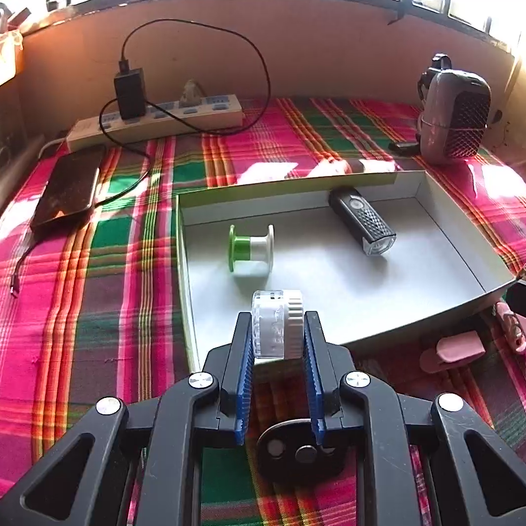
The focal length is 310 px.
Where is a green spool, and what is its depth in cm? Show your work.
Position in the image: (250, 248)
Endpoints: (228, 251), (272, 251)
Size in the image = 272 - 228 = 44 px
Real size ≈ 3.0 cm
Distance from the camera = focal length · real size / size in the image = 310 · 3.0 / 44 = 21.1 cm
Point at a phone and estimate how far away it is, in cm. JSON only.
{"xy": [68, 186], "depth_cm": 27.6}
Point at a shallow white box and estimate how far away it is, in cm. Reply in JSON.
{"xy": [424, 283], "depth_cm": 22.5}
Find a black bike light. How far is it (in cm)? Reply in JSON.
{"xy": [363, 220], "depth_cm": 23.8}
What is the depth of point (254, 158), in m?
0.341
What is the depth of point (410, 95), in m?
0.536
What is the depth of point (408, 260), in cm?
24.2
